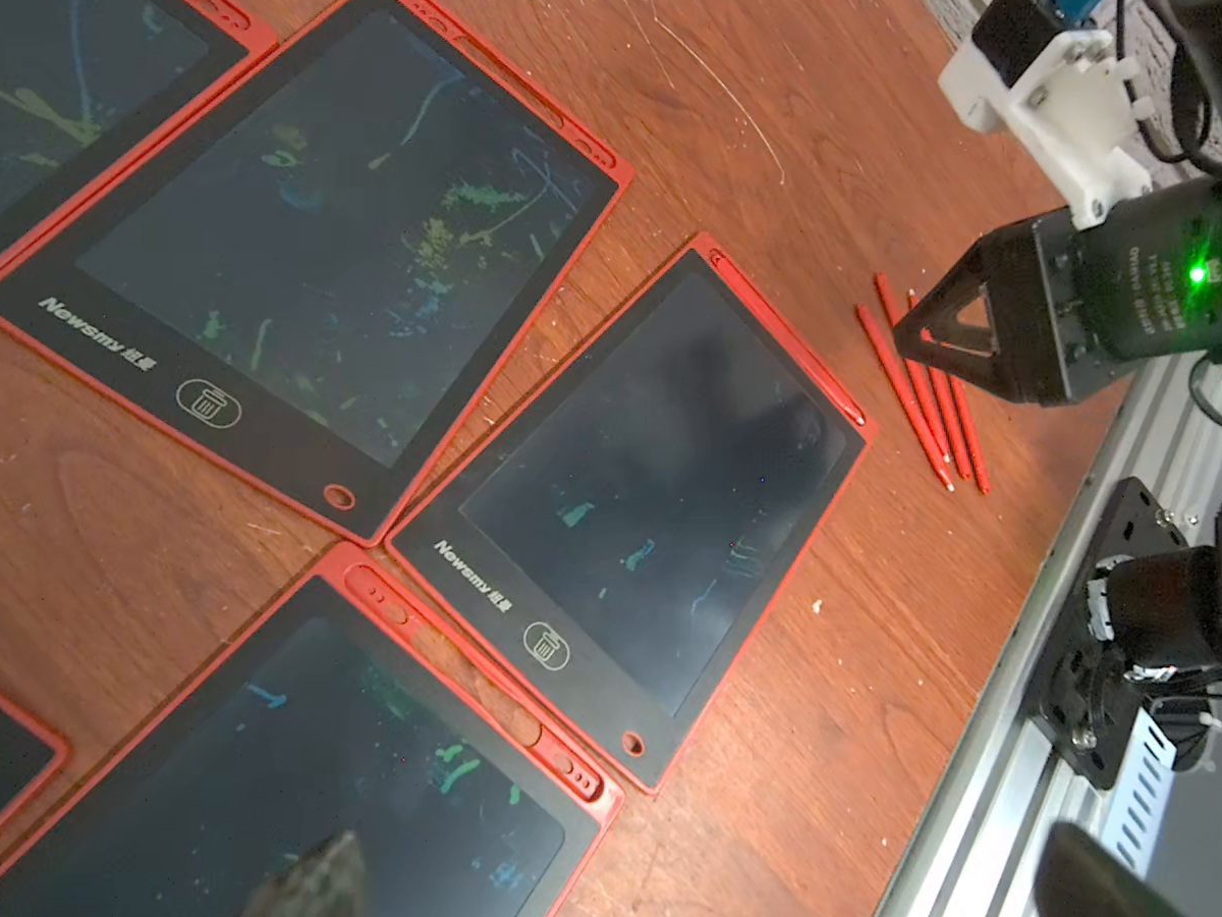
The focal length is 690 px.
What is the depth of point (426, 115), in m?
0.31
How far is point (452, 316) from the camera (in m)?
0.29
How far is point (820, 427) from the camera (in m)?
0.37
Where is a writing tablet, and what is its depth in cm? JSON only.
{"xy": [297, 289], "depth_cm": 26.6}
